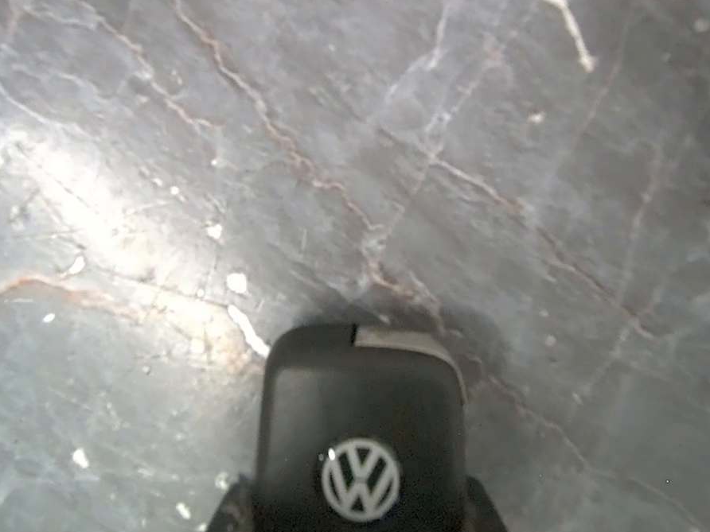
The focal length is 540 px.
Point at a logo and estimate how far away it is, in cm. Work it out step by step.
Pixel: (359, 477)
Opposite edges: (321, 480), (399, 480)
Size in the image = 399 − 321 = 78 px
True size ≈ 1.2 cm
Depth = focal length × true size / size in the image = 540 × 1.2 / 78 = 8.3 cm
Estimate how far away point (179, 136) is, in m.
0.094
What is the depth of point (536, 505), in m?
0.096
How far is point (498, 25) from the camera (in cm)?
8.9
